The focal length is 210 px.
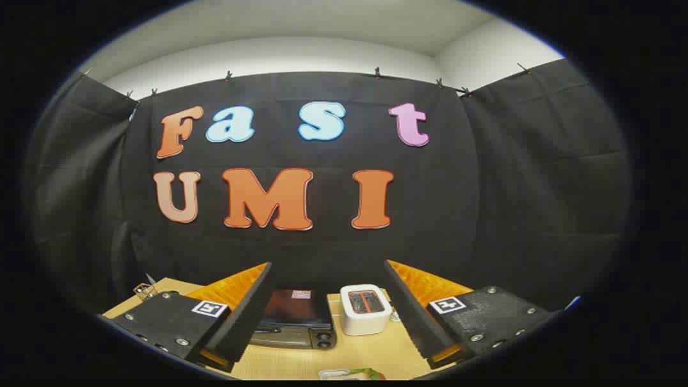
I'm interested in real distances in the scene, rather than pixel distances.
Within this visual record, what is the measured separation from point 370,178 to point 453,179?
406 millimetres

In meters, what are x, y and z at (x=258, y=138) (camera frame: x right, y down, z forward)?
(-0.334, -0.249, 0.753)

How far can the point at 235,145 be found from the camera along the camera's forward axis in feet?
2.44

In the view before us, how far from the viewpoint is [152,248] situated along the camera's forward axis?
0.66m

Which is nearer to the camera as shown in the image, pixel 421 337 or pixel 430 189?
pixel 421 337

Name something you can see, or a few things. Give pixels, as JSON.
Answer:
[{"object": "white pop-up toaster", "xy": [365, 309]}, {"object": "toaster oven", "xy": [295, 318]}, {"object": "wooden table", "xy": [373, 354]}, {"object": "food", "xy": [353, 374]}]

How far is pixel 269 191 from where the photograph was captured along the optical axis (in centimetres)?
75.0

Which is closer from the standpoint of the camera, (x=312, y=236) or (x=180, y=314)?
(x=180, y=314)

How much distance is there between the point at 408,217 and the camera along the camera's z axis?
82.6 centimetres

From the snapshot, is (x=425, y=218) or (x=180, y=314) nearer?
(x=180, y=314)

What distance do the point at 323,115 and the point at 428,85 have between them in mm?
607

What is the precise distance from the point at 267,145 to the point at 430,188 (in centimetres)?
70.1

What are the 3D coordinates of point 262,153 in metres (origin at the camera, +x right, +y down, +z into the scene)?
(-0.312, -0.178, 0.751)

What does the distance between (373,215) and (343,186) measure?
0.17 meters

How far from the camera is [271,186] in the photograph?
0.75 metres

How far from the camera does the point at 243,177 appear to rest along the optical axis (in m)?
0.74

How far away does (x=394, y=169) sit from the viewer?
0.83 metres

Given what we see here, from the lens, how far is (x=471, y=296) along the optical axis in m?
0.07
